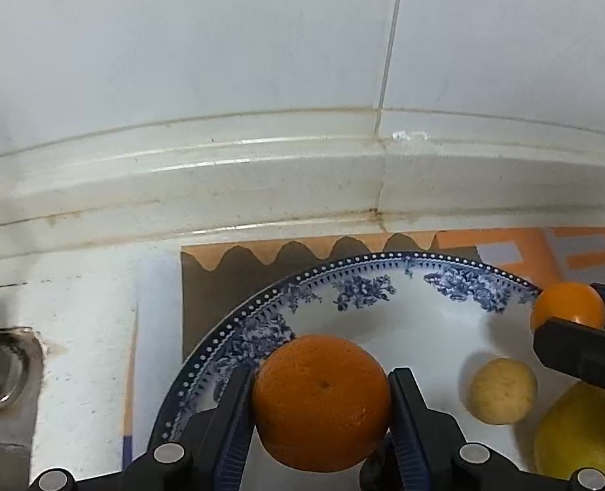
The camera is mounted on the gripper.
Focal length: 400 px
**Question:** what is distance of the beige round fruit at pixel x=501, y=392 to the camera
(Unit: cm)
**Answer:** Looks like 12.9 centimeters.

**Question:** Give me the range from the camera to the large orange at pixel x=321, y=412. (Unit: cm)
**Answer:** Depth: 9.0 centimeters.

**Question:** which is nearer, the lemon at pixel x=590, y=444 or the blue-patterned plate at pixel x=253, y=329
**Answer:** The lemon is closer.

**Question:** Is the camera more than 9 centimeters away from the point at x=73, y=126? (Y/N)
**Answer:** Y

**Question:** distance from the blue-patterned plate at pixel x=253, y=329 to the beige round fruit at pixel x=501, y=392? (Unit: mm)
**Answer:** Straight line: 101 millimeters.

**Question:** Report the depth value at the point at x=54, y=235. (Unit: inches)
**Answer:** 7.8 inches or so.

